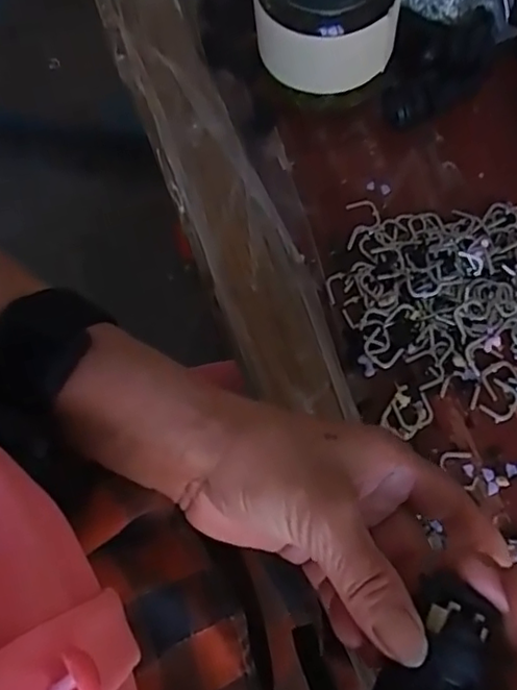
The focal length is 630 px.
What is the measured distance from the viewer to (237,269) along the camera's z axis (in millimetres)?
336

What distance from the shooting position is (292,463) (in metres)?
0.212

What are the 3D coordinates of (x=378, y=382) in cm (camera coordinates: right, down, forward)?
(6.3, 1.9, 32.9)

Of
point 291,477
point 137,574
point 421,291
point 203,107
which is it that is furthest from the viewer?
point 203,107

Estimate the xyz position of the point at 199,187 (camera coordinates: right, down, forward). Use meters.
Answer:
(-0.033, -0.088, 0.349)

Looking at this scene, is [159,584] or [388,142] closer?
[159,584]

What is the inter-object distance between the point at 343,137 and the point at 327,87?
0.120 feet

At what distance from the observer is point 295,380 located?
320mm

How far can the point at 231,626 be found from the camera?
0.977 ft

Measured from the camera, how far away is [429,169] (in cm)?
36.8

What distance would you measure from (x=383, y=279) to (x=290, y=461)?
160 millimetres

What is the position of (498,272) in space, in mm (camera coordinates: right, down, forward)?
(130, -39, 337)

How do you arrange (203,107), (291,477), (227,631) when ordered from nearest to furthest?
(291,477), (227,631), (203,107)

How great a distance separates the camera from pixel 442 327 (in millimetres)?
333

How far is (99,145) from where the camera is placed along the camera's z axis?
3.963 feet

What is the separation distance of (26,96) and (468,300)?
4.297 feet

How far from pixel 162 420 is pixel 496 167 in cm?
25.7

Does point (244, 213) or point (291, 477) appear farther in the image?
point (244, 213)

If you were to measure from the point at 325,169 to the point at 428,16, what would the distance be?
10.8cm

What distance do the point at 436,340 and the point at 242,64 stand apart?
0.701 feet

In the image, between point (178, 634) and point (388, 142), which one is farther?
point (388, 142)

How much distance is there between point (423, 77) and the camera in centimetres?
36.2

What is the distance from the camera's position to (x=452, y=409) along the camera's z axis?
0.324 meters
